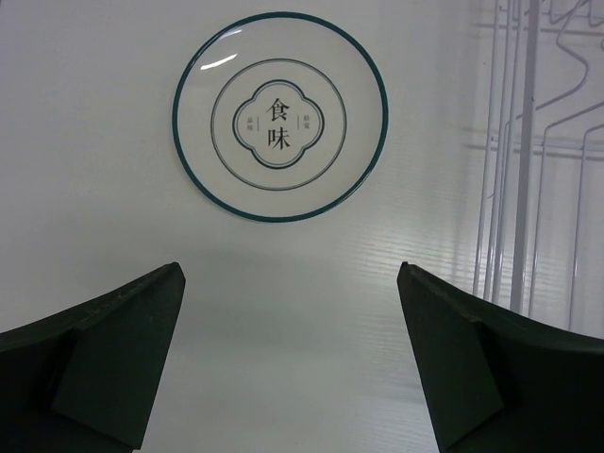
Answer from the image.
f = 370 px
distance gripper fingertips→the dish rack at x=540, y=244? Approximately 0.255 metres
